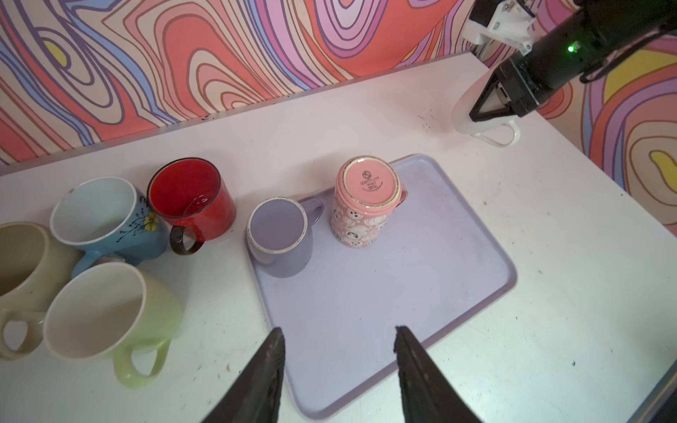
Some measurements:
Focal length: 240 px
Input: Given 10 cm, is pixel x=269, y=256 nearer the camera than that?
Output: no
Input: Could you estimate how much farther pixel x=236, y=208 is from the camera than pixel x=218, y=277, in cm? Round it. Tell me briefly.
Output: Close to 5 cm.
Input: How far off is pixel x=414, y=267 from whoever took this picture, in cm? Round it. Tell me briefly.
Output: 38 cm.
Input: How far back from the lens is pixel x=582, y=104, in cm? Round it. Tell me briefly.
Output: That's 56 cm.
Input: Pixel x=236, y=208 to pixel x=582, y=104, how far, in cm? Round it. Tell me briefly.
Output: Somewhere around 80 cm.
